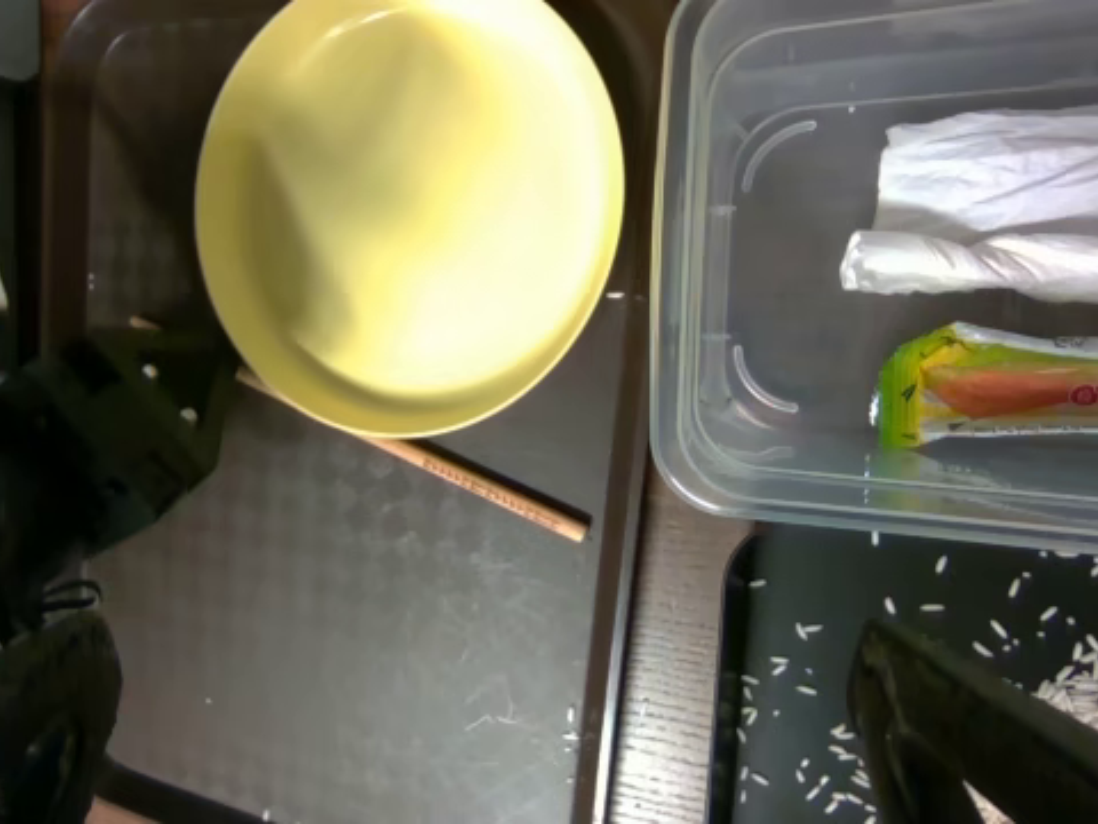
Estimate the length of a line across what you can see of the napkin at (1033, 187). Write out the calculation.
Real size ~ 5.4 cm
Opposite edges: (1025, 293), (1040, 111)
Apparent size = sqrt((1040 - 1025)**2 + (293 - 111)**2) = 183 px
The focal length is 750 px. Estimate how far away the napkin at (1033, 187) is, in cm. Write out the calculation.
Depth = focal length * real size / apparent size = 750 * 5.4 / 183 = 22.1 cm
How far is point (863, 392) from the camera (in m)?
0.253
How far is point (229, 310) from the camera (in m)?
0.323
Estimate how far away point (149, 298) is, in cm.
36.1
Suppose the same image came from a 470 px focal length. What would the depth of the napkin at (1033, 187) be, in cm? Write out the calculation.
Depth = focal length * real size / apparent size = 470 * 5.4 / 183 = 13.9 cm
